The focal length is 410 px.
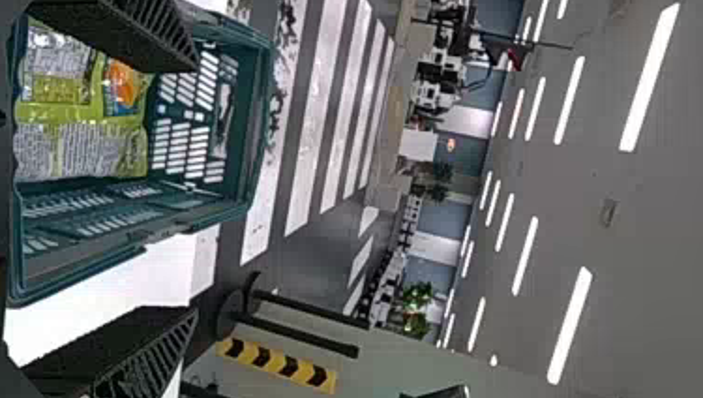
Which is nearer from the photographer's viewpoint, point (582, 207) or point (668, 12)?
point (668, 12)

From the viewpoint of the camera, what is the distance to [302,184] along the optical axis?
11.577ft

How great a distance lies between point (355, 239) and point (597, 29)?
4.601 metres

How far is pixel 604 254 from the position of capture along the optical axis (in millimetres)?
3648

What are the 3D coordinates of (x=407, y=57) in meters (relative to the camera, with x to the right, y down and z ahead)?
(0.968, -2.445, 6.947)

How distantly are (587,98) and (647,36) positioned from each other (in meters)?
1.346

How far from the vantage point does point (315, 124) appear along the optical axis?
3.477 meters

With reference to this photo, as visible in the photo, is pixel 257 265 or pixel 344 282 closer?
pixel 257 265

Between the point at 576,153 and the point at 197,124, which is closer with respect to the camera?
the point at 197,124

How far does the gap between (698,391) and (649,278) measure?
2.808 ft

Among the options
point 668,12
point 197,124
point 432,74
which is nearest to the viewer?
point 197,124

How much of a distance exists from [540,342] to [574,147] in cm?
247.2

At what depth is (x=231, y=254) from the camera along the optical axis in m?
2.543

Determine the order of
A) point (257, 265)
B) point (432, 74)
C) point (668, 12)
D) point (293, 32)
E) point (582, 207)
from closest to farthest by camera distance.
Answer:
1. point (293, 32)
2. point (257, 265)
3. point (668, 12)
4. point (582, 207)
5. point (432, 74)

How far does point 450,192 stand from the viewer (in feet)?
48.820

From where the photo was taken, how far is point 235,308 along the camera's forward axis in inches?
104.73

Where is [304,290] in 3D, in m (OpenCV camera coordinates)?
(-0.504, 0.977, 4.397)

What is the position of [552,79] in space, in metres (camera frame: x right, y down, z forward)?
(3.641, -2.167, 7.304)

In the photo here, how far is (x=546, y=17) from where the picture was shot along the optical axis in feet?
29.162

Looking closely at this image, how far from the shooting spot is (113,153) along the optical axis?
41.3 centimetres

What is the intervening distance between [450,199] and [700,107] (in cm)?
1230.7

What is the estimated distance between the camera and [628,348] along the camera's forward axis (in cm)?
292.9

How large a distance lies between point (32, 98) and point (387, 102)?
6611 mm
